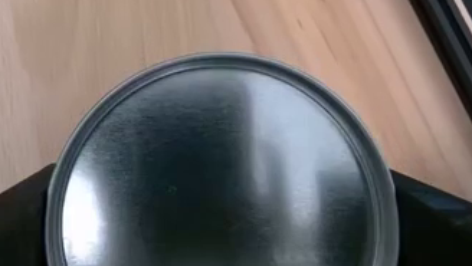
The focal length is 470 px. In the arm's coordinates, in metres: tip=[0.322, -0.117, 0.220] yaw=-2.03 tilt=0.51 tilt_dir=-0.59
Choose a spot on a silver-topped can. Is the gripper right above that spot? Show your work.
Silver-topped can: at (220, 206)
Going straight down, the gripper lands at: (218, 179)
Error right in the picture ~ -0.002 m
Error up in the picture ~ -0.005 m
Picture right, in the arm's axes = (cos(yaw), sin(yaw)) = (cos(-2.03), sin(-2.03)) = (-0.443, -0.896)
Picture up, in the arm's axes = (-sin(yaw), cos(yaw)) = (0.896, -0.443)
Move = error right * picture right + error up * picture up = -0.002 * (-0.443, -0.896) + (-0.005) * (0.896, -0.443) = (-0.004, 0.004) m
Target = tip + move = (0.322, -0.117) + (-0.004, 0.004) = (0.318, -0.113) m
Distance to move = sqrt((-0.004)**2 + 0.004**2) = 0.006 m
Lined up (within 0.02 m)? 0.006 < 0.02, so yes
